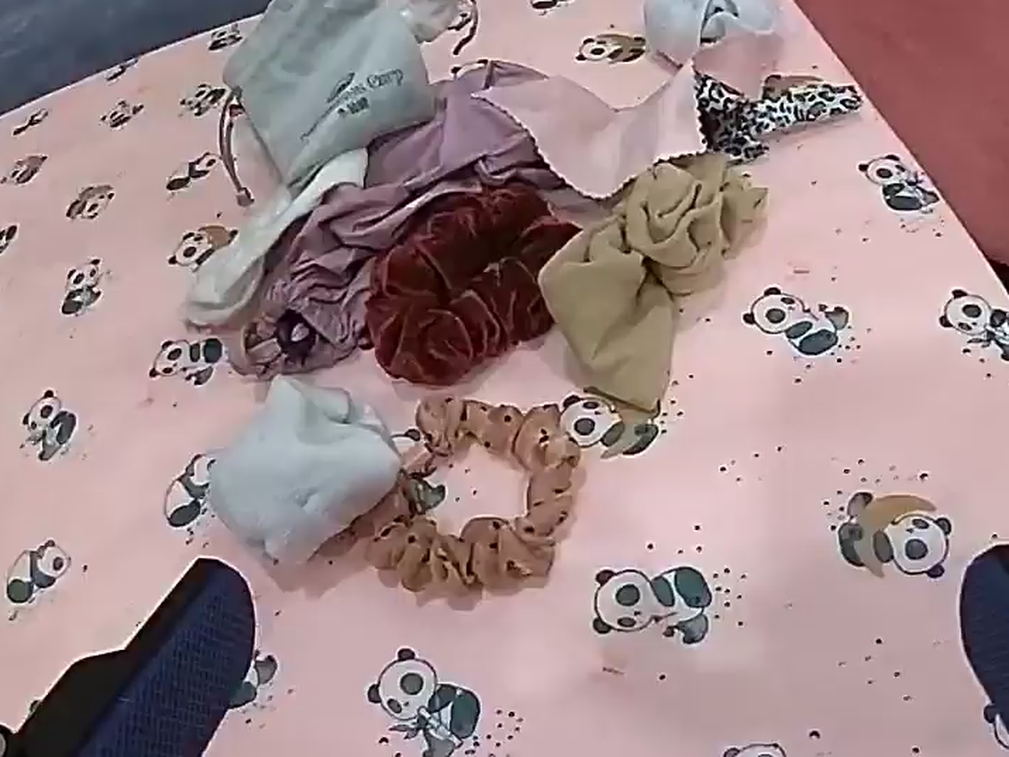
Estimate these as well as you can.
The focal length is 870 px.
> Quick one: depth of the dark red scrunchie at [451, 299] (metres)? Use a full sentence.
The dark red scrunchie at [451, 299] appears at a camera distance of 0.305 m.
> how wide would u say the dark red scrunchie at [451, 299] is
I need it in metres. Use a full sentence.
Edge to edge, the dark red scrunchie at [451, 299] spans 0.058 m.
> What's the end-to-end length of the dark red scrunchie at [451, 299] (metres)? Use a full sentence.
The overall length of the dark red scrunchie at [451, 299] works out to 0.083 m.
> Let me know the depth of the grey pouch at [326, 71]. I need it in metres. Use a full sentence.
The camera depth at the grey pouch at [326, 71] is 0.325 m.
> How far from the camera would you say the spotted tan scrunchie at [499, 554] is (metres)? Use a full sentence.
The distance from the camera to the spotted tan scrunchie at [499, 554] is 0.246 m.
